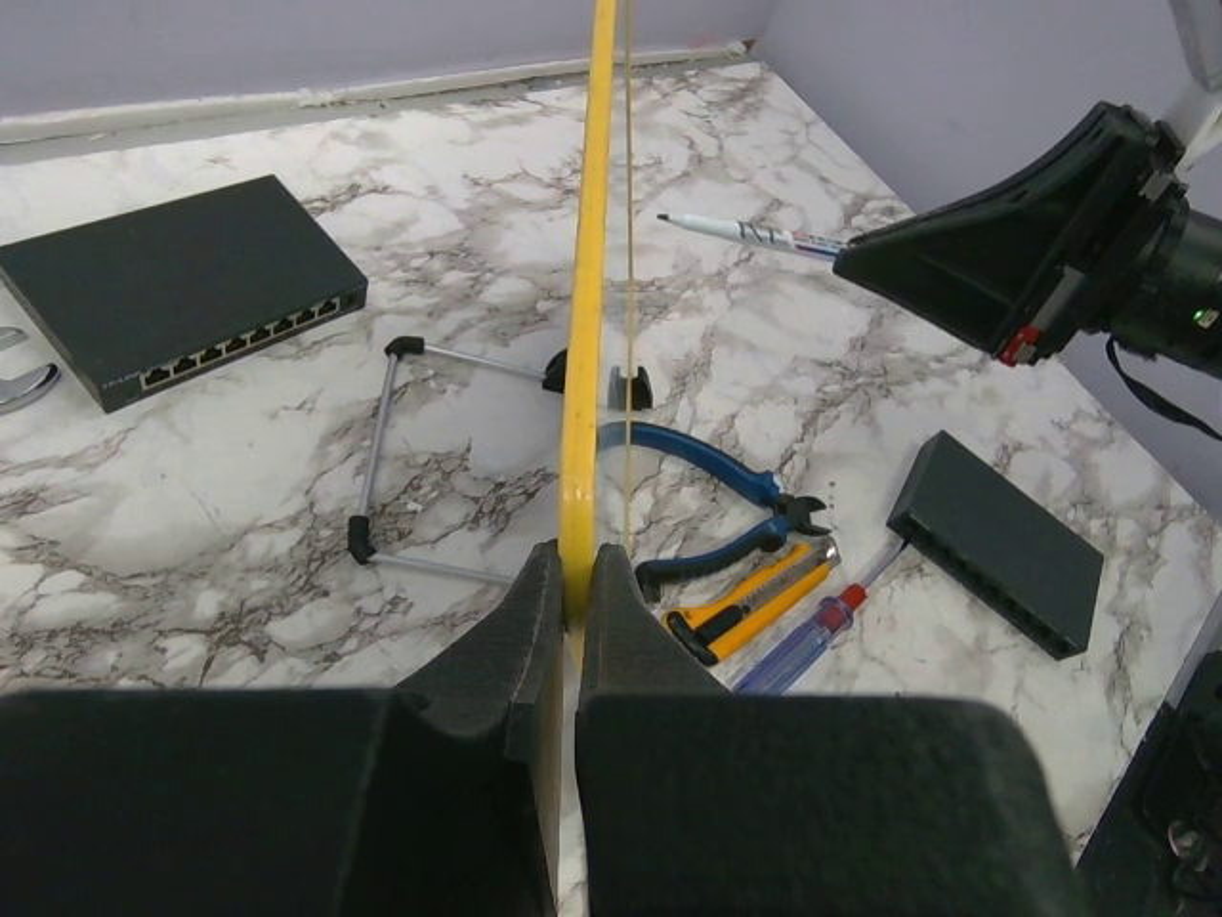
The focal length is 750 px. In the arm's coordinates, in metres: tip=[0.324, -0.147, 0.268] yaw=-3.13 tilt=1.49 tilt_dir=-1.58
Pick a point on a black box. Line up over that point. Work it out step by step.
Black box: pixel (149, 297)
Going straight down, the gripper lands at: (583, 562)
Gap right in the image ≈ -0.184 m
Gap up in the image ≈ 0.234 m
Image right, in the arm's axes = (cos(yaw), sin(yaw)) = (cos(-3.13), sin(-3.13)) = (-1.000, -0.012)
Image up, in the arm's axes = (-sin(yaw), cos(yaw)) = (0.012, -1.000)
Move = gap right · image right + gap up · image up = -0.184 · (-1.000, -0.012) + 0.234 · (0.012, -1.000) = (0.187, -0.232) m
Goal = tip + move = (0.324, -0.147) + (0.187, -0.232) = (0.511, -0.379) m
Distance to move = √(0.187² + (-0.232)²) = 0.298 m
Lined up already (within 0.02 m)? 0.298 ≥ 0.02, so no
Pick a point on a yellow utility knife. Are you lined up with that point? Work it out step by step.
Yellow utility knife: pixel (715, 629)
Going straight down, the gripper lands at: (583, 562)
Gap right in the image ≈ 0.146 m
Gap up in the image ≈ 0.099 m (measured parallel to the ground, though from here the point appears below the landing spot)
Image right, in the arm's axes = (cos(yaw), sin(yaw)) = (cos(-3.13), sin(-3.13)) = (-1.000, -0.012)
Image up, in the arm's axes = (-sin(yaw), cos(yaw)) = (0.012, -1.000)
Move = gap right · image right + gap up · image up = 0.146 · (-1.000, -0.012) + 0.099 · (0.012, -1.000) = (-0.145, -0.101) m
Goal = tip + move = (0.324, -0.147) + (-0.145, -0.101) = (0.179, -0.248) m
Distance to move = √((-0.145)² + (-0.101)²) = 0.177 m
Lined up (within 0.02 m)? 0.177 ≥ 0.02, so no
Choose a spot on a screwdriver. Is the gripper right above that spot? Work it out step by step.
Screwdriver: pixel (795, 654)
Going straight down, the gripper lands at: (583, 562)
Gap right in the image ≈ 0.202 m
Gap up in the image ≈ 0.095 m (measured parallel to the ground, though from here the point appears below the landing spot)
Image right, in the arm's axes = (cos(yaw), sin(yaw)) = (cos(-3.13), sin(-3.13)) = (-1.000, -0.012)
Image up, in the arm's axes = (-sin(yaw), cos(yaw)) = (0.012, -1.000)
Move = gap right · image right + gap up · image up = 0.202 · (-1.000, -0.012) + 0.095 · (0.012, -1.000) = (-0.201, -0.097) m
Goal = tip + move = (0.324, -0.147) + (-0.201, -0.097) = (0.123, -0.244) m
Distance to move = √((-0.201)² + (-0.097)²) = 0.223 m
Lined up (within 0.02 m)? 0.223 ≥ 0.02, so no
